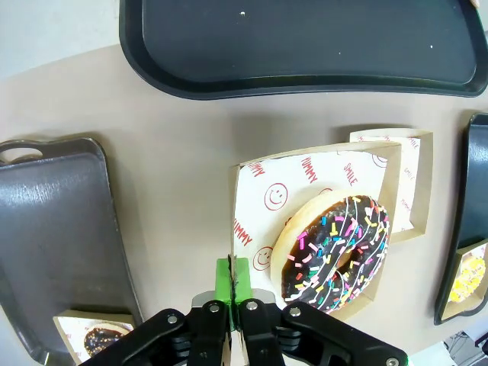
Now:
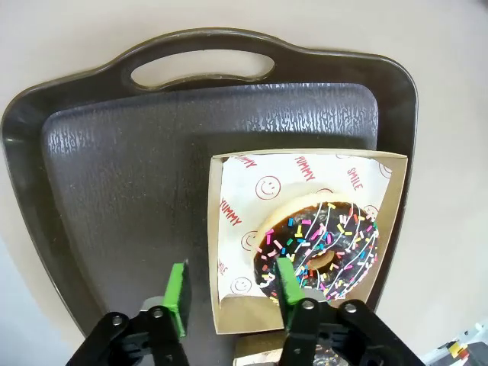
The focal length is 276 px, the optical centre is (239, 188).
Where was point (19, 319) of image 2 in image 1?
out of view
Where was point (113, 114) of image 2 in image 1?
out of view
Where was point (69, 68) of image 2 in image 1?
out of view
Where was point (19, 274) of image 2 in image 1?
out of view
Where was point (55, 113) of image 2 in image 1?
out of view
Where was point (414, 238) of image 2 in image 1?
[174, 263]
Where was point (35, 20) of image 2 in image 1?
out of view
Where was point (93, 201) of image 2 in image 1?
out of view
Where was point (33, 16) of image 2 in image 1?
out of view
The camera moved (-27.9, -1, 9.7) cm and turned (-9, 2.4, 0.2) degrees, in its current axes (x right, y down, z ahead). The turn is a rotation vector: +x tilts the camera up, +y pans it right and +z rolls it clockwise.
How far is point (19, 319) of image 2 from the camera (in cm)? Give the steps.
Same point in image 1: out of view, so can't triangulate
Estimated depth ≈ 23.2 cm
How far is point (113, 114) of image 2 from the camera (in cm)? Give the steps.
Same point in image 1: out of view, so can't triangulate
Estimated depth ≈ 16.6 cm
